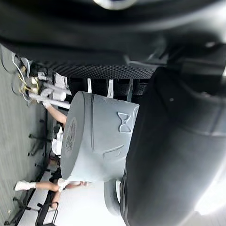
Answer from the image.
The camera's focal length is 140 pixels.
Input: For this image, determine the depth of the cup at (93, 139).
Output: 0.084 meters
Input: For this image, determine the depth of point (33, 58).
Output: 0.057 meters
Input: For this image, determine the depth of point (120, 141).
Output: 0.088 meters
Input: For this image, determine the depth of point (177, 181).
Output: 0.048 meters
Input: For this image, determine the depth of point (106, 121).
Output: 0.090 meters
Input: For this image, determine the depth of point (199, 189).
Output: 0.048 meters
